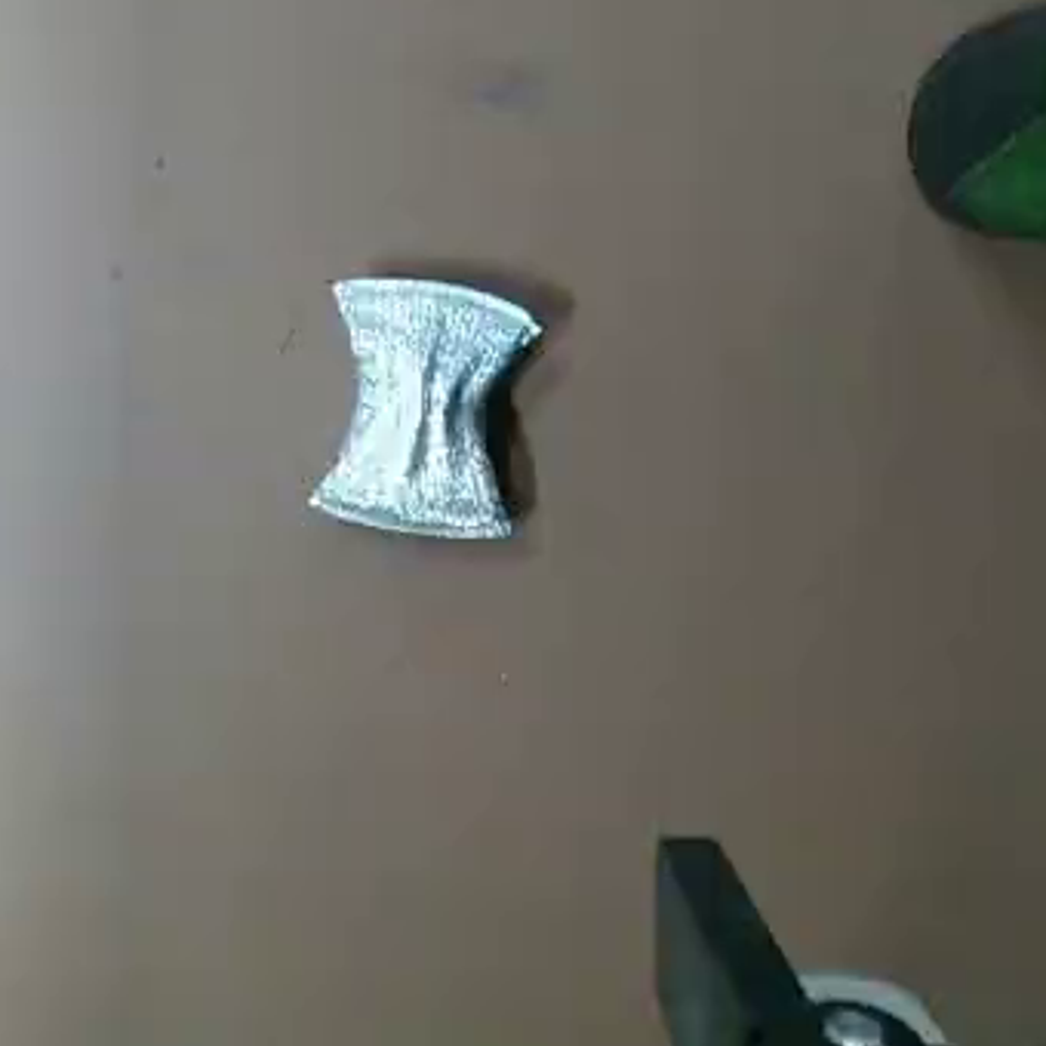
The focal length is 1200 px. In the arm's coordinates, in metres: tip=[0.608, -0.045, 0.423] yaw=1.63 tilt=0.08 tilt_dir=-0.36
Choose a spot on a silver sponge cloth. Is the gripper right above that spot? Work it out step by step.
Silver sponge cloth: at (432, 343)
Where the gripper would land: (392, 386)
Error right in the picture ≈ 0.018 m
Error up in the picture ≈ 0.020 m
Picture right, in the arm's axes = (cos(yaw), sin(yaw)) = (cos(1.63), sin(1.63)) = (-0.059, 0.998)
Picture up, in the arm's axes = (-sin(yaw), cos(yaw)) = (-0.998, -0.059)
Move = error right * picture right + error up * picture up = 0.018 * (-0.059, 0.998) + 0.020 * (-0.998, -0.059) = (-0.021, 0.017) m
New position = tip + move = (0.608, -0.045) + (-0.021, 0.017) = (0.587, -0.028) m
Length of the move = sqrt((-0.021)^2 + 0.017^2) = 0.027 m
Lined up (within 0.02 m)? 0.027 >= 0.02, so no
